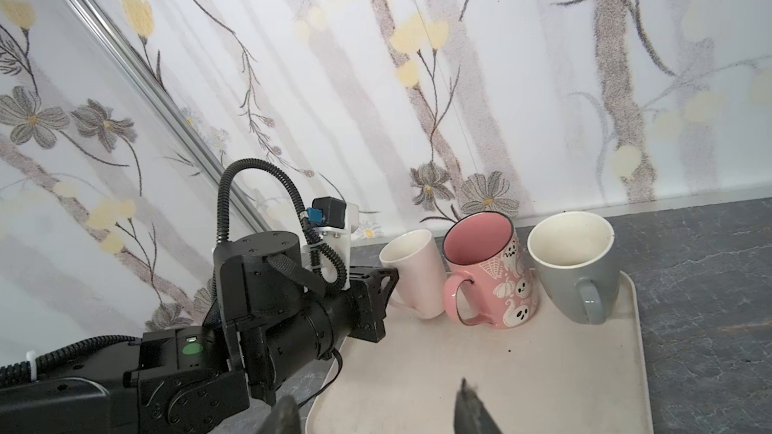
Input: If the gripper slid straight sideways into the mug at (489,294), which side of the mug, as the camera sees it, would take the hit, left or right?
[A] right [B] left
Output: [B] left
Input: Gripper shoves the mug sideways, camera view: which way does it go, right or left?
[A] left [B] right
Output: [B] right
